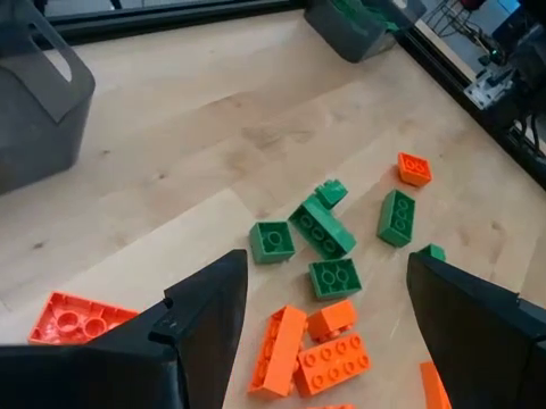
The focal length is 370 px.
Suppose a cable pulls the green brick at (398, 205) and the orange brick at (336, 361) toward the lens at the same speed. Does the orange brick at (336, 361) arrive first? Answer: Yes
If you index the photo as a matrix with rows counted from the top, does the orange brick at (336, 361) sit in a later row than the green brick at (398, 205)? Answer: Yes
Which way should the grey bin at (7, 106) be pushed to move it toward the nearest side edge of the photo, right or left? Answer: Left
